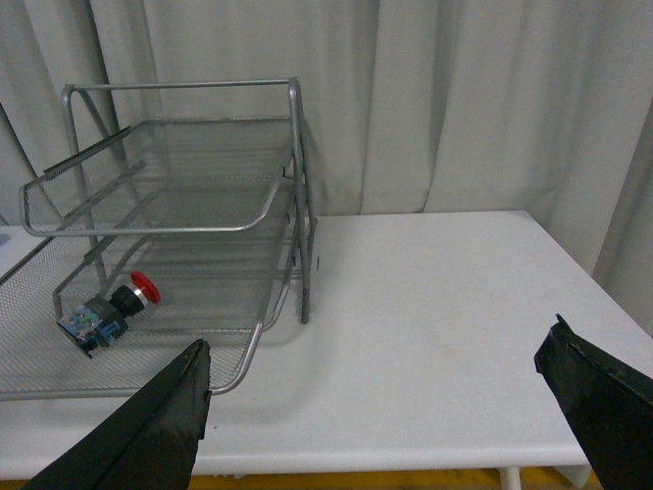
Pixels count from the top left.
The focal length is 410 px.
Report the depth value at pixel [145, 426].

2.8 inches

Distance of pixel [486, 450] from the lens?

13.8 inches

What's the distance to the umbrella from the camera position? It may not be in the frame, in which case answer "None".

None

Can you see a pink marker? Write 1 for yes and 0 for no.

0

